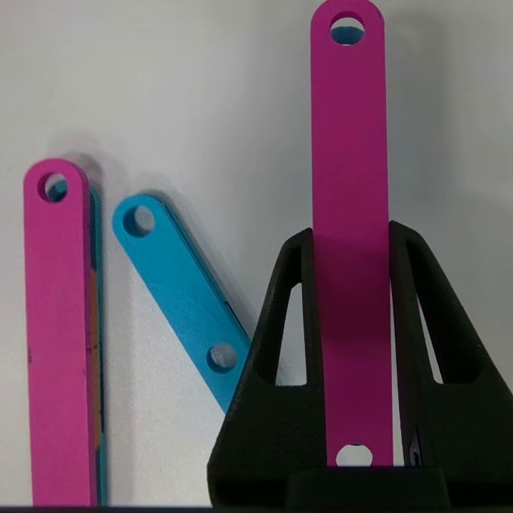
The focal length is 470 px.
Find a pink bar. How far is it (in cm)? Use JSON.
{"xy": [348, 66], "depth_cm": 12.0}
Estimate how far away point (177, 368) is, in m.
0.154
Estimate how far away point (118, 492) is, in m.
0.156
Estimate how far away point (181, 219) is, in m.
0.152
